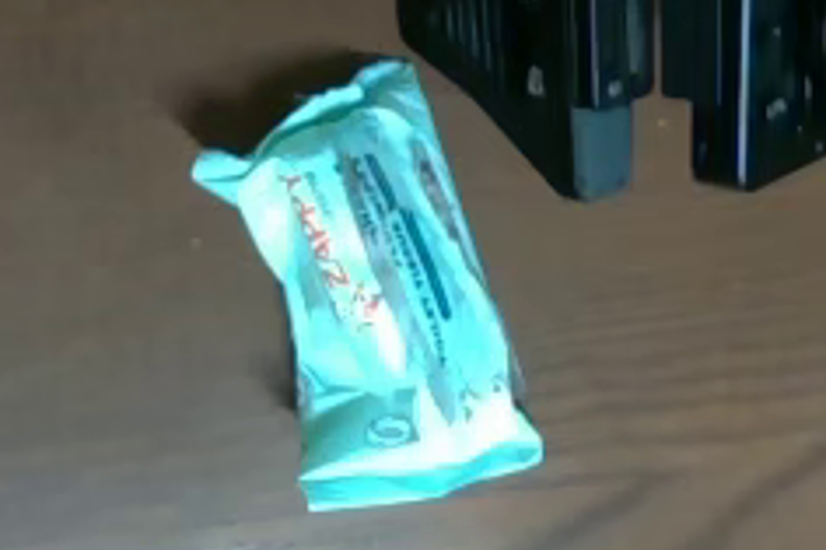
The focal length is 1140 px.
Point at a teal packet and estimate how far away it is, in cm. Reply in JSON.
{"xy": [341, 190], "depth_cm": 30.0}
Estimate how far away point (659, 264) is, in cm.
37.0
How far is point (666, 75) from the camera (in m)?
0.244
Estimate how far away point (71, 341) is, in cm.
32.6
